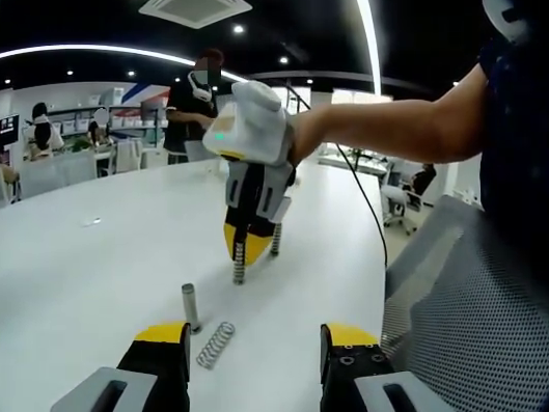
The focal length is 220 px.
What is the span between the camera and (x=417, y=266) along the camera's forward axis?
10.76 inches

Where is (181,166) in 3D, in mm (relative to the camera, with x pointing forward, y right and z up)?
(1205, -548, 241)

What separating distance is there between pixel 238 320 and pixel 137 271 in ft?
0.544

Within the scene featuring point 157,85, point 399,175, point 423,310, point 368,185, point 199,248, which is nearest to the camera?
point 423,310

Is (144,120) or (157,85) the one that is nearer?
(144,120)

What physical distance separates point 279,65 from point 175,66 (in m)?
2.506

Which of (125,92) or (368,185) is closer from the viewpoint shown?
(368,185)

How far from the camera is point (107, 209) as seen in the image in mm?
464

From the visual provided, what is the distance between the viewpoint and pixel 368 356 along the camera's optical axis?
0.232ft

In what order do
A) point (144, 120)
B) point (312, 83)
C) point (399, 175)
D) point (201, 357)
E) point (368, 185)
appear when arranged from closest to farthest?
point (201, 357) < point (368, 185) < point (399, 175) < point (144, 120) < point (312, 83)

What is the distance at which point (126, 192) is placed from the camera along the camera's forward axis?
0.624 metres

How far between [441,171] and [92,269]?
5155mm

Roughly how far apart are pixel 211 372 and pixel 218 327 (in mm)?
50

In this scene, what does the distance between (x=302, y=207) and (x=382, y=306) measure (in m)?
0.408

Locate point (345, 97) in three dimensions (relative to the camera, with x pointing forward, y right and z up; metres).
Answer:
(4.781, 1.767, 2.716)

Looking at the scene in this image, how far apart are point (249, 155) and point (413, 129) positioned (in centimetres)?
22.9

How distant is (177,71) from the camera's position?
4.257 meters

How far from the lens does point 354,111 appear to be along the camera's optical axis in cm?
25.2

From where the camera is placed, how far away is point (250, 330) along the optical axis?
0.647ft

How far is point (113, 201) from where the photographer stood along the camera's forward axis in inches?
20.58

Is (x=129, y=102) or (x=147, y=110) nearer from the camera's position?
(x=147, y=110)

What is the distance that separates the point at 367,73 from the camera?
12.863ft

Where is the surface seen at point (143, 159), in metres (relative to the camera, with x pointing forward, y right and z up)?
(2.697, -1.850, 0.705)
